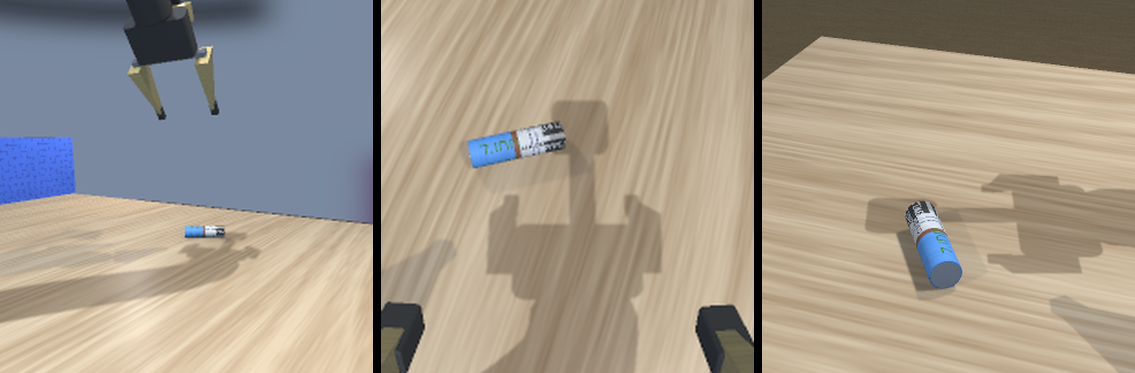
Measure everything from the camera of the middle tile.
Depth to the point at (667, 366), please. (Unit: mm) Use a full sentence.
From the lens, the point at (667, 366) is about 292 mm away.
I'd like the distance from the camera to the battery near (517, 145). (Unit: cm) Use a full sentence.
The estimated depth of the battery near (517, 145) from the camera is 33.0 cm.
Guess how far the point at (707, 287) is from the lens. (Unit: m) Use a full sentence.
From where the picture was taken, the point at (707, 287) is about 0.315 m away.
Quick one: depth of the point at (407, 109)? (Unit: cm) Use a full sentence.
Relative to the camera, the point at (407, 109) sits at a depth of 36.0 cm.
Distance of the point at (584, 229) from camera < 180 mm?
no
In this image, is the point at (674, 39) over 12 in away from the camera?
yes
